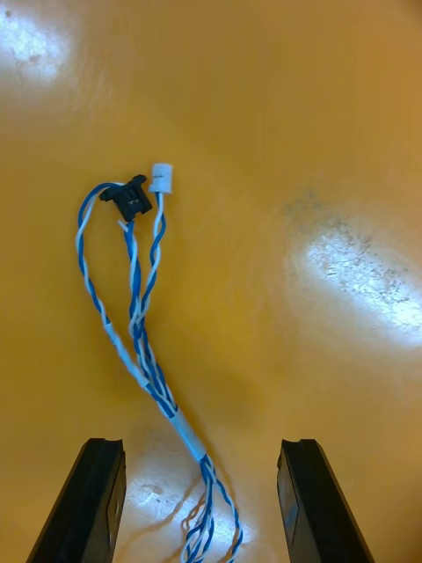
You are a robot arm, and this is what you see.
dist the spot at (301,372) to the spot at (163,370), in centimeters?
4.7
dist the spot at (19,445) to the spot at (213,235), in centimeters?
9.9
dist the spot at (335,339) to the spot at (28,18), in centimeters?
13.3
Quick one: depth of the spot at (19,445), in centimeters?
12.1
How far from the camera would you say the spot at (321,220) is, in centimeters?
11.0
